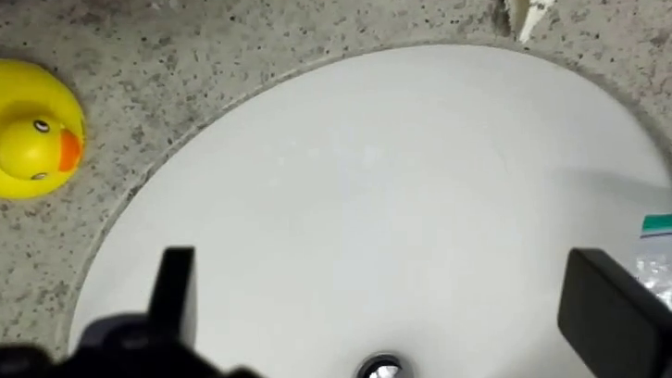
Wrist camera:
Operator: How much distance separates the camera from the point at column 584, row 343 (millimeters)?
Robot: Approx. 156 millimeters.
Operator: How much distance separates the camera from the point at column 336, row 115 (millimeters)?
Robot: Approx. 418 millimeters.
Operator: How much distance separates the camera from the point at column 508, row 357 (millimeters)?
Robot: Approx. 518 millimeters.
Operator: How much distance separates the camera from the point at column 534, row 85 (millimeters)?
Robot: Approx. 448 millimeters.
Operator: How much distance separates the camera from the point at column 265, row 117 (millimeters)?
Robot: Approx. 404 millimeters.
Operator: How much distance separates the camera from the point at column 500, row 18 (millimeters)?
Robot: Approx. 427 millimeters.
